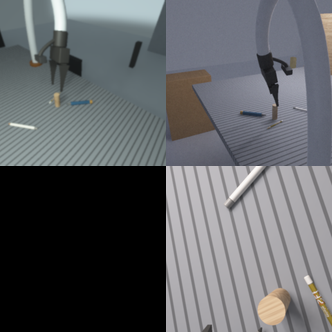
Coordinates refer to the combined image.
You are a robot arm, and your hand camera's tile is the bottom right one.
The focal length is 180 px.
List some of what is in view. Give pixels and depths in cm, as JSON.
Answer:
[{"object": "pen", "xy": [243, 186], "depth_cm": 24.5}, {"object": "pencil", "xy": [322, 303], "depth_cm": 20.2}, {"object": "cylinder", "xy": [274, 306], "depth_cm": 15.6}]

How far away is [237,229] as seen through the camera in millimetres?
251

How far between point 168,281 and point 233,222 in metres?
0.13

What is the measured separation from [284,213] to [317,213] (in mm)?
42

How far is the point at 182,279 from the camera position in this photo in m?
0.27

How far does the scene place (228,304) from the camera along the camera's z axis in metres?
0.24

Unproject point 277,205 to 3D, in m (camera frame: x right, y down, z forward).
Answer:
(0.038, -0.059, 0.238)

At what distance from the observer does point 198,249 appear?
26.5 cm

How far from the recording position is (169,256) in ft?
0.91

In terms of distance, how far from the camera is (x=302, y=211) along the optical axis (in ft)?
0.74

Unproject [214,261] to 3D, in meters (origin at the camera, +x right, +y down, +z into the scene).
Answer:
(-0.049, 0.017, 0.256)

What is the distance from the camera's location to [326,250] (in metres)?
0.21

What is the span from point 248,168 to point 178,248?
0.518 ft

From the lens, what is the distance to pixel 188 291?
0.26 m
